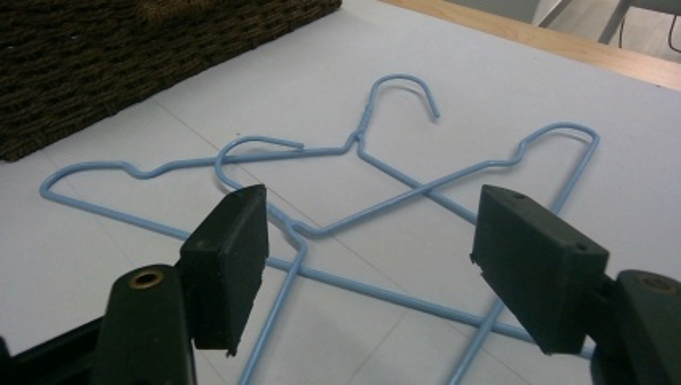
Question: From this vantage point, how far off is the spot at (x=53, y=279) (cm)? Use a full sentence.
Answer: From where the picture was taken, the spot at (x=53, y=279) is about 19.9 centimetres away.

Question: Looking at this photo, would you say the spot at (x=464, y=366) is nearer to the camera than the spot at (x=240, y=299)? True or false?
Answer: false

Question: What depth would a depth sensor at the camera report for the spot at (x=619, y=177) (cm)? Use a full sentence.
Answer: The image puts the spot at (x=619, y=177) at a depth of 23.6 centimetres.

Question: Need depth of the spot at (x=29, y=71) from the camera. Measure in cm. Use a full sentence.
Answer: The camera's distance to the spot at (x=29, y=71) comes out to 24.5 centimetres.

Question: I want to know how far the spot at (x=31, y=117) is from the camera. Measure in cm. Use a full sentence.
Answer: The image puts the spot at (x=31, y=117) at a depth of 25.7 centimetres.

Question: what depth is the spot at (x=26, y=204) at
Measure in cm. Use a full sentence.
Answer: The range from the camera to the spot at (x=26, y=204) is 23.6 centimetres.

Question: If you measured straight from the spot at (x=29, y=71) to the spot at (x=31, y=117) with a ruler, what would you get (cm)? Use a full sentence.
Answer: The Euclidean distance from the spot at (x=29, y=71) to the spot at (x=31, y=117) measures 3.4 centimetres.

